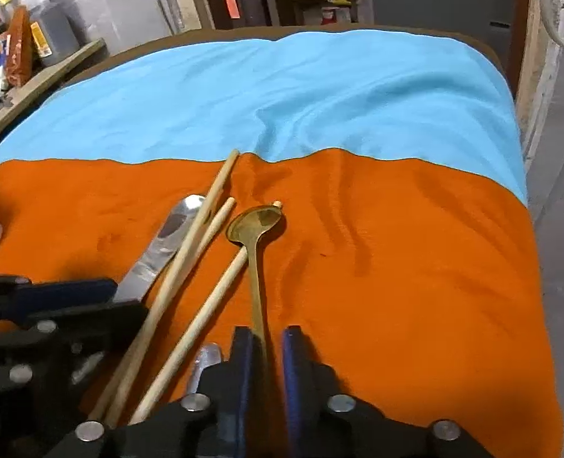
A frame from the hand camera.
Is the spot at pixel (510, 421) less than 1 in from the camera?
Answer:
Nope
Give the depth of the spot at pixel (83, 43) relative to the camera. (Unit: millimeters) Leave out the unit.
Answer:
648
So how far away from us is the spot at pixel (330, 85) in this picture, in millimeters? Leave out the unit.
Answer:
217
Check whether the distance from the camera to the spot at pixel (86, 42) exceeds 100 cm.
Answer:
Nope
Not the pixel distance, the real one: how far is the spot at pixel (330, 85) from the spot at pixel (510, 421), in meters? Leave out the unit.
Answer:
0.215
